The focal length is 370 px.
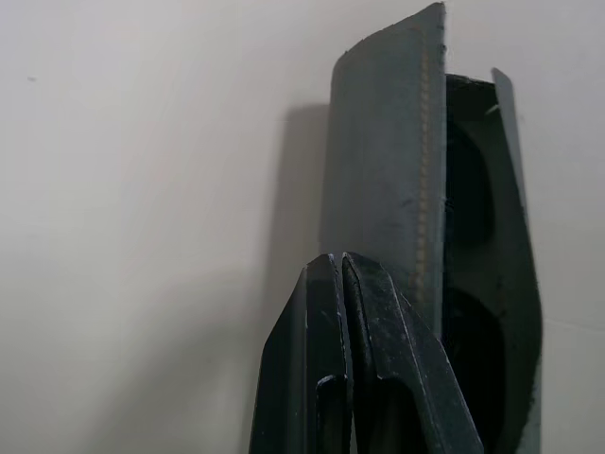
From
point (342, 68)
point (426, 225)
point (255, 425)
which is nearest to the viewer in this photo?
point (255, 425)

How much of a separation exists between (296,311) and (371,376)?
1.8 centimetres

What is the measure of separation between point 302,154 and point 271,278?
54 millimetres

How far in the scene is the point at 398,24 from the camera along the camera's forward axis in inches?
4.47

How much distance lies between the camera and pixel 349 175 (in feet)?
0.373

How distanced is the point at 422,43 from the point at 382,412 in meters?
0.096

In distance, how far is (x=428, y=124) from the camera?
0.097 metres

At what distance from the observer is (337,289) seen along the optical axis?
0.248 ft

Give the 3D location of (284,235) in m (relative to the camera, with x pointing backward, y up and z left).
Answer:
(-0.150, -0.002, 0.009)

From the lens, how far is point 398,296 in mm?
72

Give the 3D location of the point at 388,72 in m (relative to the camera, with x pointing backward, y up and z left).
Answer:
(-0.111, 0.047, -0.025)

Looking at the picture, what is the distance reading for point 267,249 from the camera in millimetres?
147

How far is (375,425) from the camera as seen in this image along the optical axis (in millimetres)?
61

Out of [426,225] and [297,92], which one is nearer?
[426,225]

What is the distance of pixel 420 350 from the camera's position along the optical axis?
0.062m

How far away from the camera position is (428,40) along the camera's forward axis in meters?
0.104

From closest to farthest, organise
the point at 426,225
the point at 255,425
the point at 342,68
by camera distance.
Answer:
the point at 255,425
the point at 426,225
the point at 342,68

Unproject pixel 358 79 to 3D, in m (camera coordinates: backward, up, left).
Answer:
(-0.121, 0.049, -0.017)

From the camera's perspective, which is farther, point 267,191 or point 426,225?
point 267,191

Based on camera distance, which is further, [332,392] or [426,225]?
[426,225]

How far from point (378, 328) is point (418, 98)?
0.066 meters

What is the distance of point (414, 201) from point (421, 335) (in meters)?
0.038
